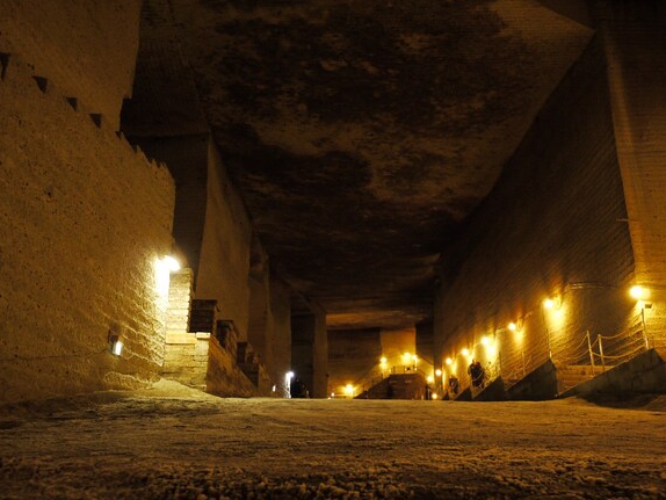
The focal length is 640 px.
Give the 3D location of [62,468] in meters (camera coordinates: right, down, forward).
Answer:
(-1.52, 1.22, 3.56)

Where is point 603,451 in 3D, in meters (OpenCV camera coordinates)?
(1.75, 1.31, 4.13)

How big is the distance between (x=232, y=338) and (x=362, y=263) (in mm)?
12374

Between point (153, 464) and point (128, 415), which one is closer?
point (153, 464)

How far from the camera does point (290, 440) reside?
4.70 metres

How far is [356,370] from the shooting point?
37.2 meters

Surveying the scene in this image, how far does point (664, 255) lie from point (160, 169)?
885 centimetres

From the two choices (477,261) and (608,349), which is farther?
(477,261)

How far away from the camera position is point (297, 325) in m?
30.6

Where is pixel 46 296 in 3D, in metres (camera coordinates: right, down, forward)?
(-2.98, 0.48, 6.64)

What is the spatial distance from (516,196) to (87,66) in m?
11.9

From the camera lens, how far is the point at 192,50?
13.5 metres

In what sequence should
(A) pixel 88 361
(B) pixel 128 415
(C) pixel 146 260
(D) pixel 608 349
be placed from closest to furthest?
(B) pixel 128 415 < (A) pixel 88 361 < (C) pixel 146 260 < (D) pixel 608 349

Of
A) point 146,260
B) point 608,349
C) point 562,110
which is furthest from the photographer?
point 562,110

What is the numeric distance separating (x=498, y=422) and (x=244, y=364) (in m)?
10.8

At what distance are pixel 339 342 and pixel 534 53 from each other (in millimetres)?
26359

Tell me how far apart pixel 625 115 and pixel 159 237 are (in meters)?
8.93

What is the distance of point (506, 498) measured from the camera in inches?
119

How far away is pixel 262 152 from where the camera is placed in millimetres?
17165

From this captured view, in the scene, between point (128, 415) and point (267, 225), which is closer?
point (128, 415)

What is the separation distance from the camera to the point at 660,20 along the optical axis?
13096 mm

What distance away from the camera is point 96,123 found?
8.22m

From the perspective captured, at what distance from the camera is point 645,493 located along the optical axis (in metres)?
3.02
